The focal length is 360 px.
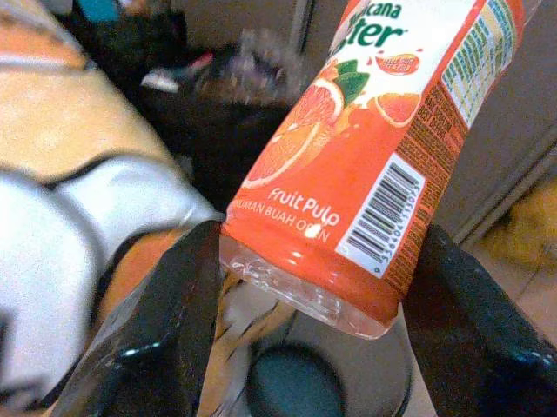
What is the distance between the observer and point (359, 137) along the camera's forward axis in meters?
0.085

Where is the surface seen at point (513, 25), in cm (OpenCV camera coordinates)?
(6.8, -5.3, 10.3)

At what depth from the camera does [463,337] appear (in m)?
0.065

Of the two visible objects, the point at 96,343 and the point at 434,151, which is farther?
the point at 434,151

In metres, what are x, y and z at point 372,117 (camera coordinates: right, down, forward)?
(0.022, -0.022, 0.087)

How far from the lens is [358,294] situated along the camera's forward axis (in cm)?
7.6

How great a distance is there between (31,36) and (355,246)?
30.7 cm

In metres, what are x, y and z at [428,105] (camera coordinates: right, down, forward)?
(0.037, -0.026, 0.090)

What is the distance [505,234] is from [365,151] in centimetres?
106.2

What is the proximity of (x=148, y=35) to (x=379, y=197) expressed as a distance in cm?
100.5

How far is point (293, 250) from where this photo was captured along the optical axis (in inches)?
3.07

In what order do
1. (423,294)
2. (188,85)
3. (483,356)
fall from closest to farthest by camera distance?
(483,356) < (423,294) < (188,85)

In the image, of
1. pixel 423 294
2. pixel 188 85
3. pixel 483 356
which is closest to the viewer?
pixel 483 356

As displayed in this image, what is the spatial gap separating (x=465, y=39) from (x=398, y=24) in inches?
0.71

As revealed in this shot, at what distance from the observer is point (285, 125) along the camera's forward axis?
101mm

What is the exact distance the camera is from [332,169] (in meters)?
0.083

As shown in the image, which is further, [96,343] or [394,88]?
[394,88]

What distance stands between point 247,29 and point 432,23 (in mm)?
977

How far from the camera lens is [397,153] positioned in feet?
0.279

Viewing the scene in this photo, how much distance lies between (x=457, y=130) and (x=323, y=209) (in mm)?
50

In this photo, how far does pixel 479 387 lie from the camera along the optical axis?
0.063 m

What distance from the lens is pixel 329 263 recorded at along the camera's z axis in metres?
0.076
